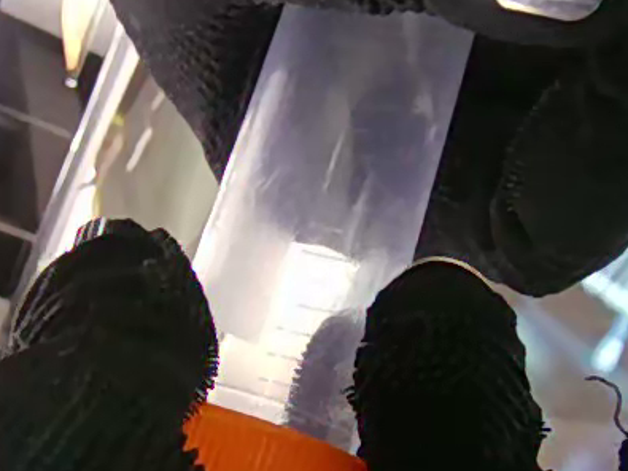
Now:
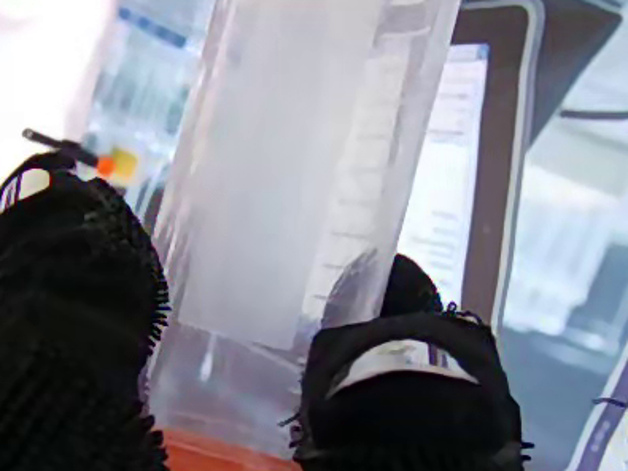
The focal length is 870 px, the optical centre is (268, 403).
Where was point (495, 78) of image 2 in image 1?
out of view
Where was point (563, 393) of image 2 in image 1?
out of view
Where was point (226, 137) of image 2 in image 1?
moved
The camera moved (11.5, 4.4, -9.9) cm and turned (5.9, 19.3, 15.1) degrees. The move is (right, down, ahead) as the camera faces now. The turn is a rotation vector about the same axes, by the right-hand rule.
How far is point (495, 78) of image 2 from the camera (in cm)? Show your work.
Match in image 1: out of view, so can't triangulate
Depth by eye ~ 77.9 cm
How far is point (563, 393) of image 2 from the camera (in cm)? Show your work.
Match in image 1: out of view, so can't triangulate
Depth by eye ~ 67.5 cm
